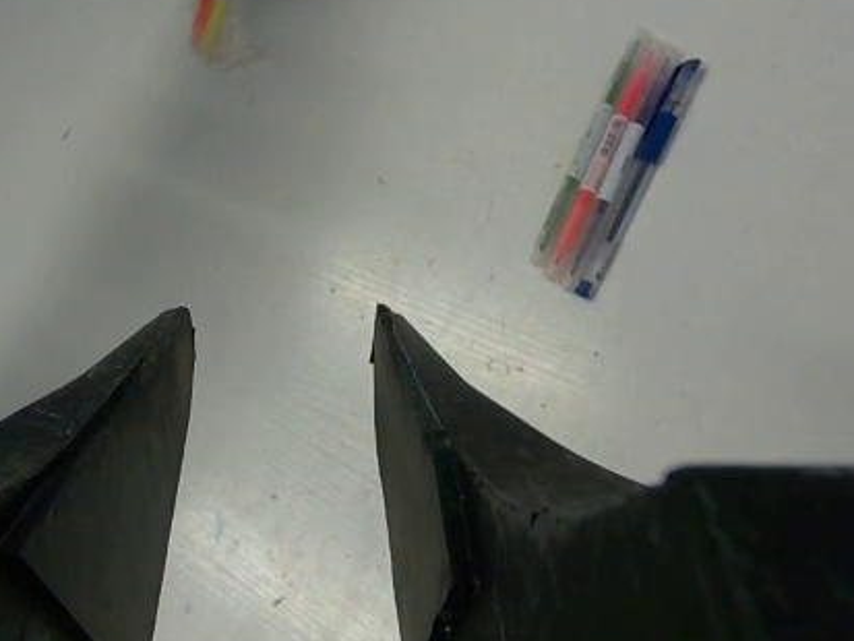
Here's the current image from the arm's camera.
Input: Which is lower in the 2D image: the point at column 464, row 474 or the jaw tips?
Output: the point at column 464, row 474
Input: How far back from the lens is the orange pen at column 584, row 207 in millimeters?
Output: 456
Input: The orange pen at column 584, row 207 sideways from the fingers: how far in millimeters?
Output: right 159
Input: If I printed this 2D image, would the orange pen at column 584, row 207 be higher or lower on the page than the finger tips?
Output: higher
